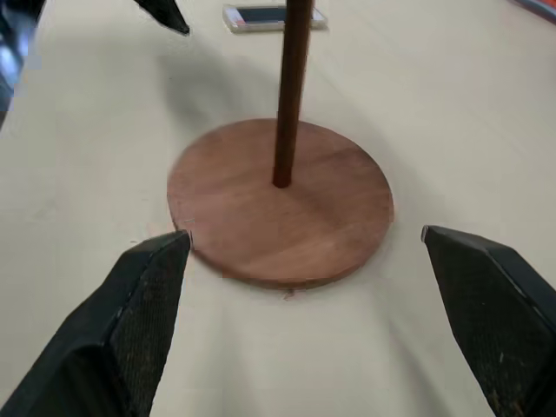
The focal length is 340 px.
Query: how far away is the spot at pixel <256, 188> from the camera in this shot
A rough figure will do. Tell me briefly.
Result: 206 mm from the camera.
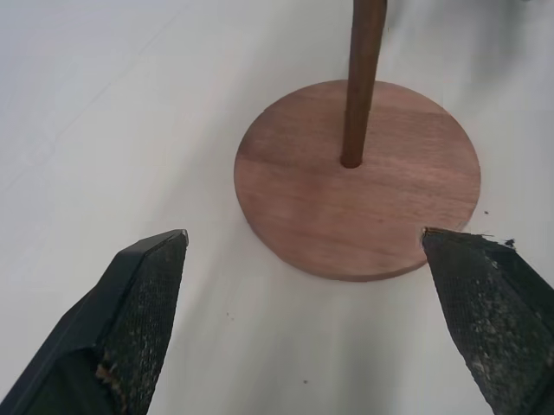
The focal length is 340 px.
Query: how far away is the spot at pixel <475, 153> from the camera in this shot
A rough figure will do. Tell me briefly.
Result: 190 mm from the camera.
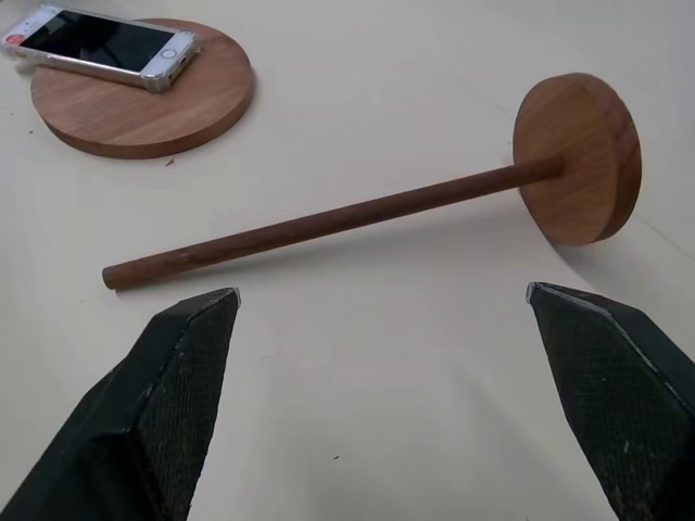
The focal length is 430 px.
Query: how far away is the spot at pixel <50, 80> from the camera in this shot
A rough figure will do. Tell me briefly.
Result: 274 mm from the camera.
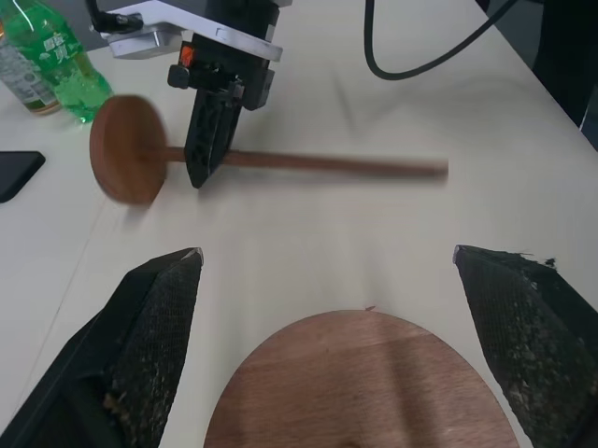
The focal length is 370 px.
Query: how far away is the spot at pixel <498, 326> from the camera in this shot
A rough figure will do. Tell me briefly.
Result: 80 mm from the camera.
